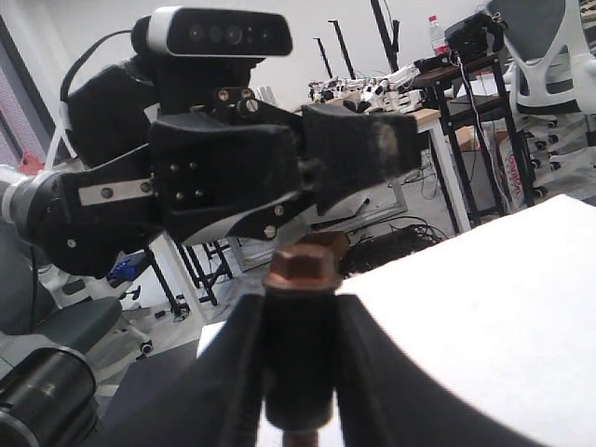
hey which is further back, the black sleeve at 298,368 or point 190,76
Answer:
Ranking the black sleeve at 298,368 and point 190,76 by depth, the farther comes out as point 190,76.
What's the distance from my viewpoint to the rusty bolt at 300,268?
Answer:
In this image, the depth of the rusty bolt at 300,268 is roughly 11.0cm.
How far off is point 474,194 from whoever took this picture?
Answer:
The distance between the camera and point 474,194 comes out to 230.0cm.
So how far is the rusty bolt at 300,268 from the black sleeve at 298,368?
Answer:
Measured in 3D, the distance from the rusty bolt at 300,268 to the black sleeve at 298,368 is 2.3cm.
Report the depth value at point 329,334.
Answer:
Point 329,334 has a depth from the camera of 10.8cm.
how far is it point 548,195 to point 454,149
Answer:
The estimated distance from point 454,149 to point 548,195 is 68.3cm.
